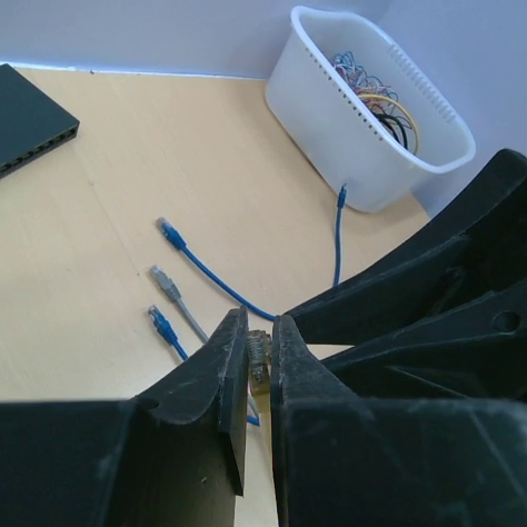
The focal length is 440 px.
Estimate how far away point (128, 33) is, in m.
0.573
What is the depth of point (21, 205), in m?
0.427
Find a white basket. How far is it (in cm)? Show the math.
Position in the image: (345, 141)
Endpoints: (292, 28), (420, 181)
Size in the image = √((420 − 292)² + (181 − 28)²) = 199 px
Physical size ≈ 28.9 cm
Distance from the camera = focal length × physical size ÷ size in the image = 440 × 28.9 ÷ 199 = 63.9 cm
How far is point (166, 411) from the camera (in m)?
0.069
